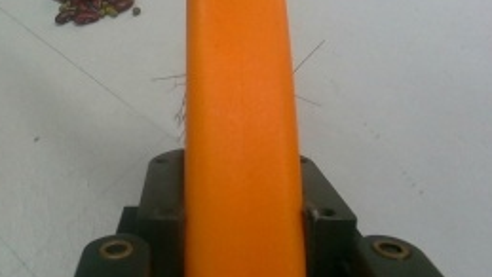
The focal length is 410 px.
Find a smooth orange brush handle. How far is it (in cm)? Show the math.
Position in the image: (246, 274)
Endpoints: (187, 161), (299, 161)
Apparent size = 299 − 187 = 112 px
Real size ≈ 2.2 cm
Depth = focal length × real size ÷ apparent size = 410 × 2.2 ÷ 112 = 8.1 cm
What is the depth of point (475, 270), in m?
0.177
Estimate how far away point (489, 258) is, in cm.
17.9
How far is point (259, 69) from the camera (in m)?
0.087
